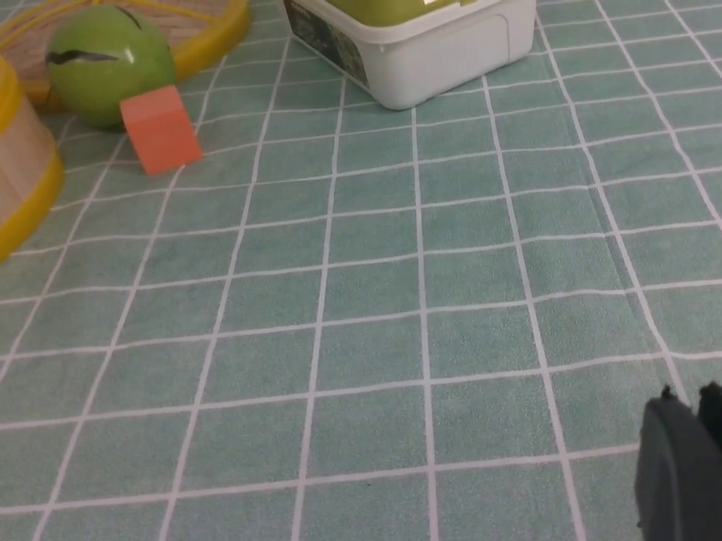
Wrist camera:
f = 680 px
What distance separates the point at 225,110 from the camera? Use millimetres. Roughly 482 mm
Which has the larger depth value, the point at 206,446 or the point at 619,158? The point at 619,158
Next, the distance between the point at 401,241 and the point at 276,79. Use millimetres. Roughly 218 mm
Depth estimate for the point at 701,334, please. Use millimetres. Roughly 267 mm
Compared with the point at 276,79, is the point at 401,241 closer to the camera? (yes/no) Yes
I'd like the distance from the camera to the point at 244,90. Use millimetres. Roughly 499 mm
